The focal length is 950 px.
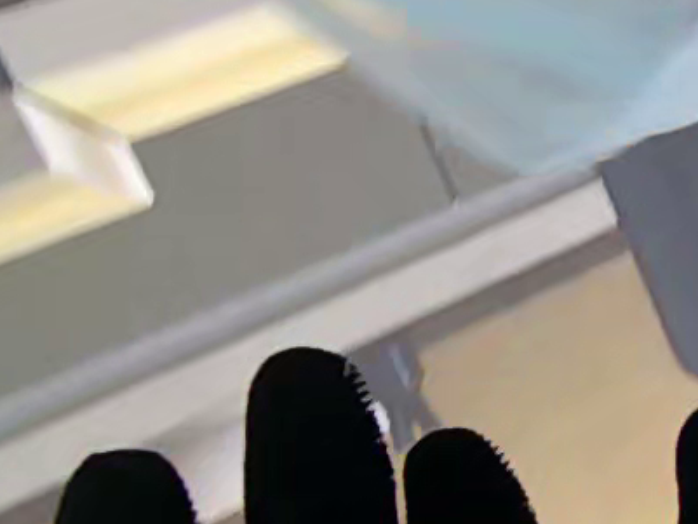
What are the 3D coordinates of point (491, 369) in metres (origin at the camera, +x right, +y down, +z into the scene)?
(0.077, 0.058, 0.509)

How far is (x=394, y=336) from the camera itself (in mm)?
504

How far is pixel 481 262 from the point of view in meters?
0.51

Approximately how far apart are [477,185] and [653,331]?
5.11 inches

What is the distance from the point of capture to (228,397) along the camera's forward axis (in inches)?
19.24

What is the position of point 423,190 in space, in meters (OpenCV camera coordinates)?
(0.042, -0.037, 0.513)

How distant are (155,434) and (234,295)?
77 mm

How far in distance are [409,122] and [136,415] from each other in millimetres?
200

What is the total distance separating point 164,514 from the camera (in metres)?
0.12

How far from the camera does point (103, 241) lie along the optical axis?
1.603ft

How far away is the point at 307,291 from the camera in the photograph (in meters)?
0.50

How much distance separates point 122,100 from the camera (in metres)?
0.50

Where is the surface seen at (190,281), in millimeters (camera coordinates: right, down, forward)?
(-72, 11, 492)

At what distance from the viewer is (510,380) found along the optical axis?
0.51 m

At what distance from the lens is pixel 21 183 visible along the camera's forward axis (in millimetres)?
486

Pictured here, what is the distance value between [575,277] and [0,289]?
0.28 metres
